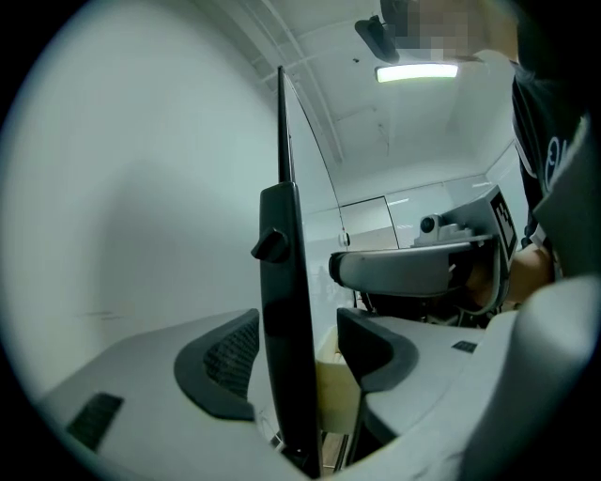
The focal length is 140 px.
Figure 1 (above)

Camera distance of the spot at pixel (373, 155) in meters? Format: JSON {"answer_m": 2.3}
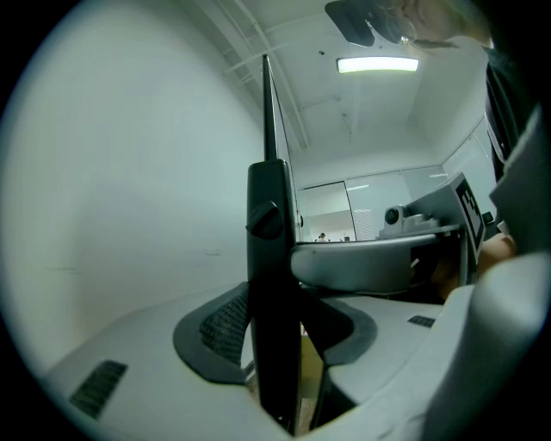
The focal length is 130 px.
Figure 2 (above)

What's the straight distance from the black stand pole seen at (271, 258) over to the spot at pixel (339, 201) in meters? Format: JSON {"answer_m": 2.6}
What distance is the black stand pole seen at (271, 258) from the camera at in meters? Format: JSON {"answer_m": 0.1}
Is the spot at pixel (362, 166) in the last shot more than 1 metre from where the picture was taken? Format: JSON {"answer": true}
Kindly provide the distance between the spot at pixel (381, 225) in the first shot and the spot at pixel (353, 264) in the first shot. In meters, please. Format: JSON {"answer_m": 2.6}
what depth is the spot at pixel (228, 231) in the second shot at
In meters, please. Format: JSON {"answer_m": 0.8}
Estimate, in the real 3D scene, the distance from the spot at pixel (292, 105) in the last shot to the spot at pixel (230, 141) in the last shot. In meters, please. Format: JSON {"answer_m": 1.5}
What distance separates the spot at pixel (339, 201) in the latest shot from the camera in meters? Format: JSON {"answer_m": 2.3}
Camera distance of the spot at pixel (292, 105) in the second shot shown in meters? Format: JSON {"answer_m": 1.6}
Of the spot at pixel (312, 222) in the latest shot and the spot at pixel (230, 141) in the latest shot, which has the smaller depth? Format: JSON {"answer": "spot at pixel (230, 141) in the latest shot"}
